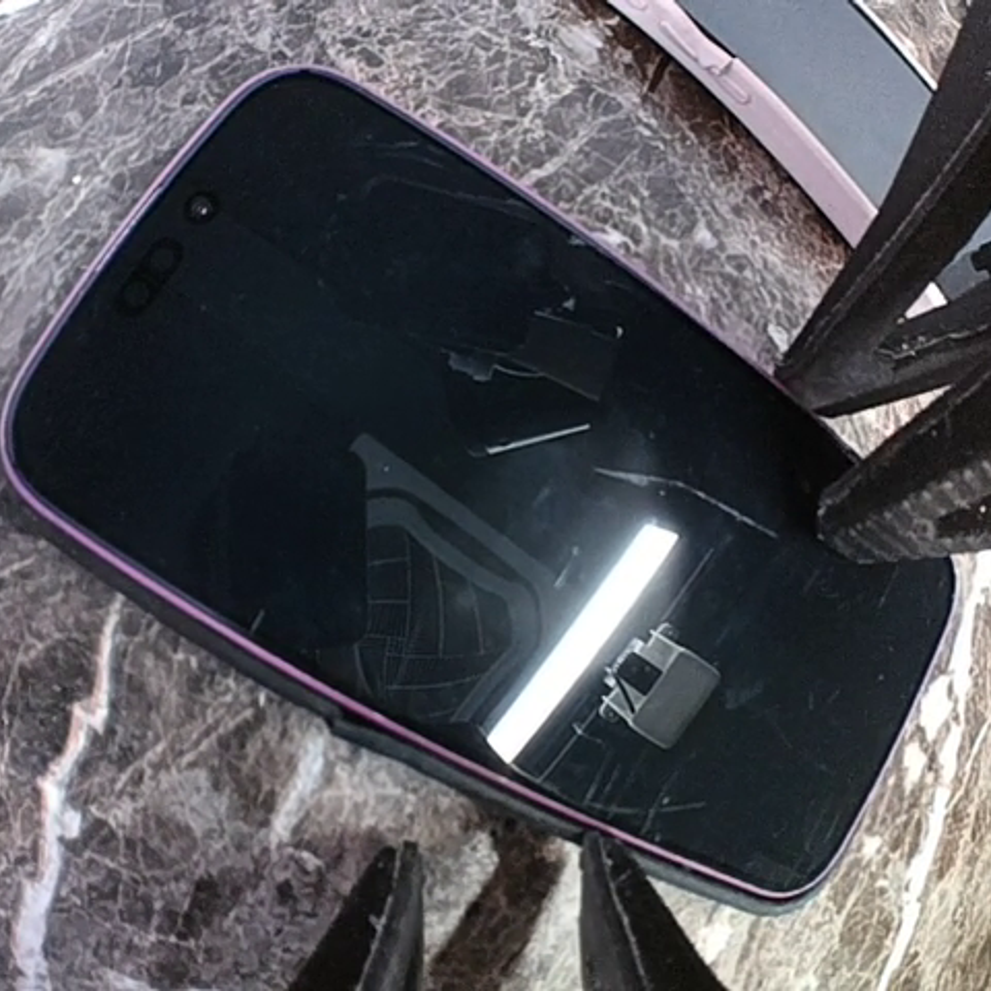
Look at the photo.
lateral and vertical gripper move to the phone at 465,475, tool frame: left by 0.5cm / up by 5.3cm
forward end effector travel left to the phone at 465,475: 2.0cm
